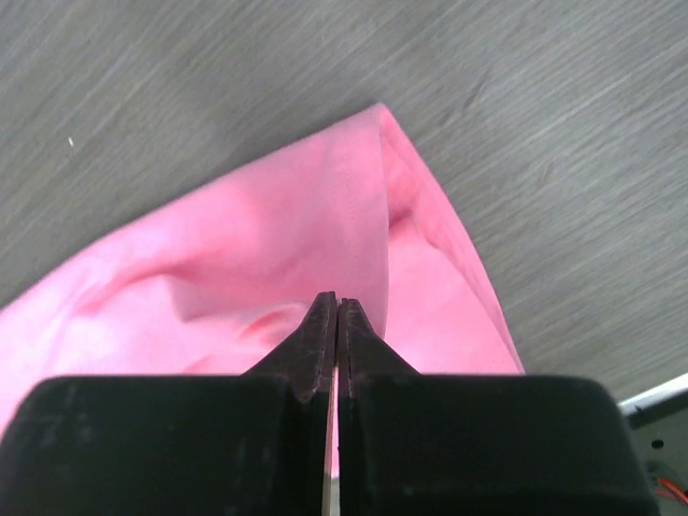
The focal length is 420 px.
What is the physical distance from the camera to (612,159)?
0.637 ft

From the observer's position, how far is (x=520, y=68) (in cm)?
18.7

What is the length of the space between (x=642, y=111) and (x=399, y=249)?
125 mm

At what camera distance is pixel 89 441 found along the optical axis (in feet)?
0.103

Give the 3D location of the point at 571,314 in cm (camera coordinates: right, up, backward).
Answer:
(11.9, -3.0, -22.0)

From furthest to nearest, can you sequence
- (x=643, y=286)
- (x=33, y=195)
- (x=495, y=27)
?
1. (x=33, y=195)
2. (x=643, y=286)
3. (x=495, y=27)

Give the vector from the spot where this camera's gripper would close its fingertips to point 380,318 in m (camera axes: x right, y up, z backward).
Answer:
(0.021, -0.014, -0.070)

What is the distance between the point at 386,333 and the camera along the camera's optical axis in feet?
0.739

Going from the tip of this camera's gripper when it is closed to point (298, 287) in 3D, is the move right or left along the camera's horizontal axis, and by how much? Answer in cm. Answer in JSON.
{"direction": "left", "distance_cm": 2.2}

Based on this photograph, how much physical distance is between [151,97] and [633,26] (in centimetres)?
22.4

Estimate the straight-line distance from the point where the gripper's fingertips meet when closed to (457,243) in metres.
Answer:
0.089

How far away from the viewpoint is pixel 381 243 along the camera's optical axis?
0.207 metres

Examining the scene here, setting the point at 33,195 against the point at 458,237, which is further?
the point at 33,195

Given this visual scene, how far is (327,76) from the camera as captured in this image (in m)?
0.198

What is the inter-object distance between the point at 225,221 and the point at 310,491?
0.556 feet

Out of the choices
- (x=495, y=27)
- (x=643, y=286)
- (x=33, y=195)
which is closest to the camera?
(x=495, y=27)

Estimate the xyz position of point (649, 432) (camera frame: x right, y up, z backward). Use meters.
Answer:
(0.168, -0.096, -0.229)

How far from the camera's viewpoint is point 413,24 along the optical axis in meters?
0.187

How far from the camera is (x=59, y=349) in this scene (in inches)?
9.98

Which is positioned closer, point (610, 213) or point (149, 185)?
point (610, 213)

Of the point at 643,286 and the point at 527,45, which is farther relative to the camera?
the point at 643,286

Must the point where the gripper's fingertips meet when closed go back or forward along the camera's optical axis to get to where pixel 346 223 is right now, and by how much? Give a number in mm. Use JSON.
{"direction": "forward", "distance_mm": 57}

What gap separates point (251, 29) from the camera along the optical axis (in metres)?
0.196

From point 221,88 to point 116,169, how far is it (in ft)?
0.246

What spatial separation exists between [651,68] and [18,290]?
0.360 meters

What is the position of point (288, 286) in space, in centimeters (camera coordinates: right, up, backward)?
(-3.0, -1.5, -22.1)

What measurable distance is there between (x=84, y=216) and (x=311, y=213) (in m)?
0.134
